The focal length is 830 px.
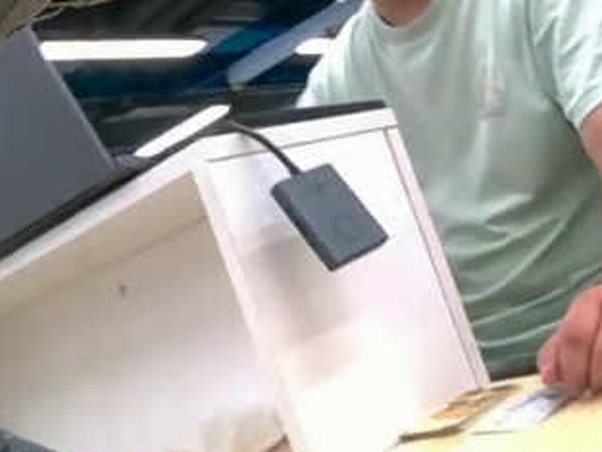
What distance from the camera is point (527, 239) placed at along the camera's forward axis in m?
0.868

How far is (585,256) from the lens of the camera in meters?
0.853

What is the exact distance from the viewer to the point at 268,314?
0.548 meters

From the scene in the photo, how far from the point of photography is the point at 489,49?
856 mm

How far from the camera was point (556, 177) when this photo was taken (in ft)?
2.814
